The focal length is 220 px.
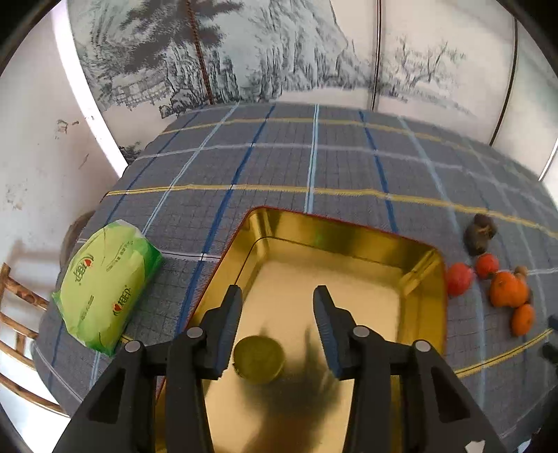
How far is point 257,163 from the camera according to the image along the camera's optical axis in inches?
12.39

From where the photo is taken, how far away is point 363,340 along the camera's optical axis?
6.8 centimetres

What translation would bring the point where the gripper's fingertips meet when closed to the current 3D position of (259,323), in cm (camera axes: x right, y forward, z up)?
(-1.6, 4.6, -4.2)

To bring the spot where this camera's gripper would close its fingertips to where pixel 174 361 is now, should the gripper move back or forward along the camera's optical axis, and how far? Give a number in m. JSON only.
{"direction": "back", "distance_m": 0.075}

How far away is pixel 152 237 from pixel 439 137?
612 millimetres

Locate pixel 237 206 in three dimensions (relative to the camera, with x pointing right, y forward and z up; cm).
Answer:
(-5.1, 26.2, 3.7)

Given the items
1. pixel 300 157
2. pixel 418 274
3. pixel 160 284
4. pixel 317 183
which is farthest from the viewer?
pixel 300 157

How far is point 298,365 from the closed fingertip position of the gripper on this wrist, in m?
0.077

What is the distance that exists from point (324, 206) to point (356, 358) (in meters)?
0.205

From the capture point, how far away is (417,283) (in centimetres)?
17.1

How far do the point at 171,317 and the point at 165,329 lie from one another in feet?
0.047

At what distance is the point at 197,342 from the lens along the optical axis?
66 mm

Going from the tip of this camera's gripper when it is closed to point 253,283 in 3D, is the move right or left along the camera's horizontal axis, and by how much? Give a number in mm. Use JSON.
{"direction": "left", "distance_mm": 24}

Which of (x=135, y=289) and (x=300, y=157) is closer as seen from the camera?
(x=135, y=289)

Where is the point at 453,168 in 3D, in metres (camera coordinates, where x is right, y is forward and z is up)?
(0.338, 0.294, 0.130)

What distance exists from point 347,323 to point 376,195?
8.75 inches

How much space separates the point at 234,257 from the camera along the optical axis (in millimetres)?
178

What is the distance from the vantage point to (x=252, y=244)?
0.669ft

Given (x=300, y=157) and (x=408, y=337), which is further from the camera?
(x=300, y=157)

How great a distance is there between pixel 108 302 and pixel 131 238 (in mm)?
70

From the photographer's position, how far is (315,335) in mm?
167

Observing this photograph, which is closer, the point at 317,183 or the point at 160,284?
the point at 160,284

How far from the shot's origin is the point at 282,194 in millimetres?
269

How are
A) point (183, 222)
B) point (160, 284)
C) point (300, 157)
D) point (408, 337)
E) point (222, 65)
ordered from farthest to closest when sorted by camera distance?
1. point (222, 65)
2. point (300, 157)
3. point (183, 222)
4. point (160, 284)
5. point (408, 337)

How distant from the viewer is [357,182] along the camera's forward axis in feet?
0.903

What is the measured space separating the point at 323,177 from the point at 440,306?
0.721 feet

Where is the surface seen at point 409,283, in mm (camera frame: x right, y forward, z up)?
(129, 178, -46)
